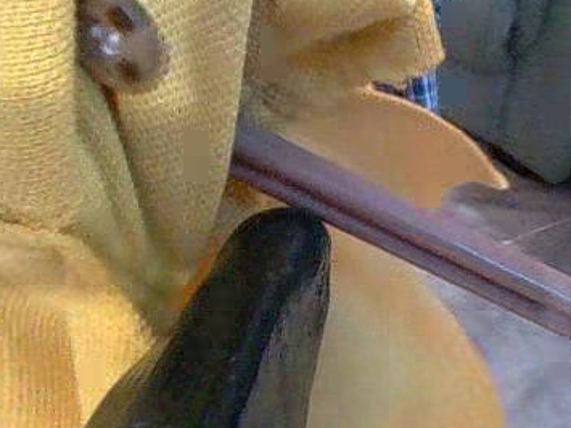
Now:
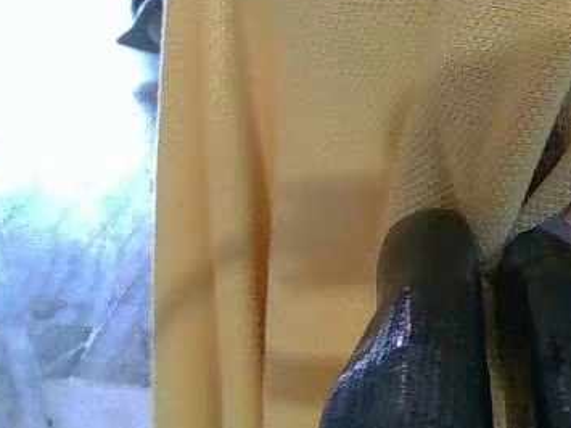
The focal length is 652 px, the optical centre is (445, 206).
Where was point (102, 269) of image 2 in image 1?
out of view
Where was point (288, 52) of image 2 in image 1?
out of view
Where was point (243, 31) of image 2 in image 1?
out of view
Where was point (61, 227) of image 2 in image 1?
out of view
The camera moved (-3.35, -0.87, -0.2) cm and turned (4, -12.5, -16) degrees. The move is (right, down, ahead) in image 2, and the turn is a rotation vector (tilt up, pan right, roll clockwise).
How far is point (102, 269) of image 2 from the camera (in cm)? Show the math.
Match in image 1: out of view, so can't triangulate
Estimated depth ≈ 106.4 cm
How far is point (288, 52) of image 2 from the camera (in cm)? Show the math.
Match in image 1: out of view, so can't triangulate
Estimated depth ≈ 11.8 cm
